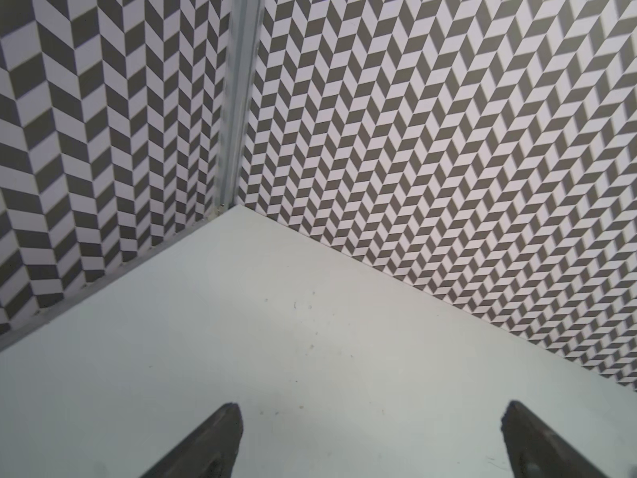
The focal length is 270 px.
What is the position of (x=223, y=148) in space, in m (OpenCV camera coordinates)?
(-0.172, -0.157, 0.546)

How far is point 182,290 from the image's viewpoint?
0.371 metres

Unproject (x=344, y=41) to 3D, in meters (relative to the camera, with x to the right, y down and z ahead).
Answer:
(0.044, -0.275, 0.416)

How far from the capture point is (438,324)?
1.542 ft

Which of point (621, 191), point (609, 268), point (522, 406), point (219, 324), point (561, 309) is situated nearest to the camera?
point (522, 406)

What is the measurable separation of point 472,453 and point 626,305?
1.523 feet

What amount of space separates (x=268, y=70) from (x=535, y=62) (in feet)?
1.315

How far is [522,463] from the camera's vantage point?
0.233 feet

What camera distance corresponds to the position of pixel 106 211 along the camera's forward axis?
1.245ft

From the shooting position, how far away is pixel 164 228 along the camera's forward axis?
1.620 ft

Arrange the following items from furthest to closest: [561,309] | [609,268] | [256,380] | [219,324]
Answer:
1. [561,309]
2. [609,268]
3. [219,324]
4. [256,380]

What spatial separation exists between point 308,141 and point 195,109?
176 mm

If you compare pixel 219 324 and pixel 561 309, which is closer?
pixel 219 324

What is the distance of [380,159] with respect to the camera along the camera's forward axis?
0.471 meters

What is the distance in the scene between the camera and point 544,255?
454 mm

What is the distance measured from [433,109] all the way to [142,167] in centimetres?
43.0

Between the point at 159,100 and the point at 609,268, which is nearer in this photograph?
the point at 159,100

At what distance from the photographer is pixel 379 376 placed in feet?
1.137

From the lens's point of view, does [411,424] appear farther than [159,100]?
No

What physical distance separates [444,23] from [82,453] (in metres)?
0.588

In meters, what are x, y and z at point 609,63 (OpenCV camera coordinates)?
(0.403, -0.232, 0.329)

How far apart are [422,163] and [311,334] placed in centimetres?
32.6

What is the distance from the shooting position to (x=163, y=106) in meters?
0.397
